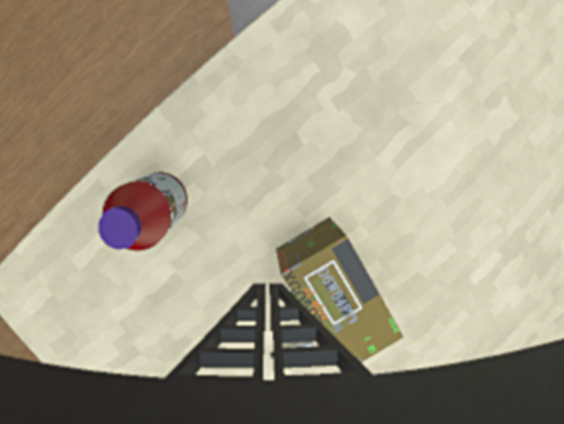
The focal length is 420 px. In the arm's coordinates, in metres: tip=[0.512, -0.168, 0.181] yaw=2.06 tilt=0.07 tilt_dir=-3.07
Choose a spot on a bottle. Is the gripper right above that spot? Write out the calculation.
Bottle: pixel (142, 212)
Where the gripper would land: (258, 192)
Offset right in the picture ≈ -0.088 m
Offset up in the picture ≈ 0.004 m
Picture right, in the arm's axes = (cos(yaw), sin(yaw)) = (cos(2.06), sin(2.06)) = (-0.470, 0.883)
Picture up, in the arm's axes = (-sin(yaw), cos(yaw)) = (-0.883, -0.470)
Move = offset right · picture right + offset up · picture up = -0.088 · (-0.470, 0.883) + 0.004 · (-0.883, -0.470) = (0.038, -0.080) m
Target = tip + move = (0.512, -0.168) + (0.038, -0.080) = (0.550, -0.248) m
Length of the move = √(0.038² + (-0.080)²) = 0.089 m
Lined up (within 0.02 m)? 0.089 ≥ 0.02, so no
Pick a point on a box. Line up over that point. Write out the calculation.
Box: pixel (338, 289)
Where the gripper would land: (258, 192)
Offset right in the picture ≈ 0.068 m
Offset up in the picture ≈ -0.077 m
Picture right, in the arm's axes = (cos(yaw), sin(yaw)) = (cos(2.06), sin(2.06)) = (-0.470, 0.883)
Picture up, in the arm's axes = (-sin(yaw), cos(yaw)) = (-0.883, -0.470)
Move = offset right · picture right + offset up · picture up = 0.068 · (-0.470, 0.883) + (-0.077) · (-0.883, -0.470) = (0.036, 0.096) m
Target = tip + move = (0.512, -0.168) + (0.036, 0.096) = (0.548, -0.072) m
Length of the move = √(0.036² + 0.096²) = 0.103 m
Lined up before the move (within 0.02 m)? 0.103 ≥ 0.02, so no
